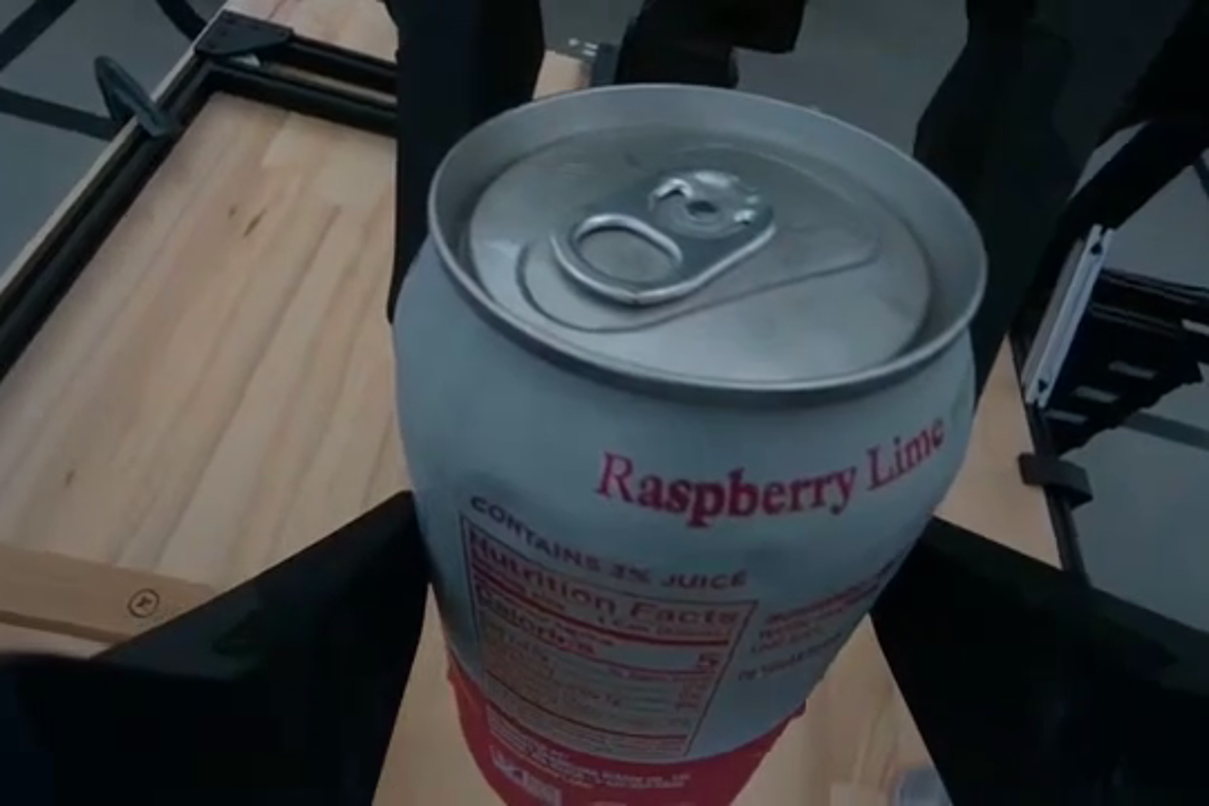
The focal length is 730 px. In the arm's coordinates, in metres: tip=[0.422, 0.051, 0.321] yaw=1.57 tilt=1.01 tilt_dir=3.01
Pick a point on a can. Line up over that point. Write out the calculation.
Can: at (692, 289)
Spot straight below the gripper: (662, 535)
Error right in the picture ~ -0.012 m, ignoring height (the point only appears right of the landing spot because of the viewpoint)
Error up in the picture ~ -0.003 m
Picture right, in the arm's axes = (cos(yaw), sin(yaw)) = (cos(1.57), sin(1.57)) = (0.001, 1.000)
Picture up, in the arm's axes = (-sin(yaw), cos(yaw)) = (-1.000, 0.001)
Move = error right * picture right + error up * picture up = -0.012 * (0.001, 1.000) + (-0.003) * (-1.000, 0.001) = (0.003, -0.012) m
Goal = tip + move = (0.422, 0.051) + (0.003, -0.012) = (0.425, 0.039) m
Distance to move = sqrt(0.003**2 + (-0.012)**2) = 0.012 m
Already lined up (within 0.02 m)? 0.012 < 0.02, so yes
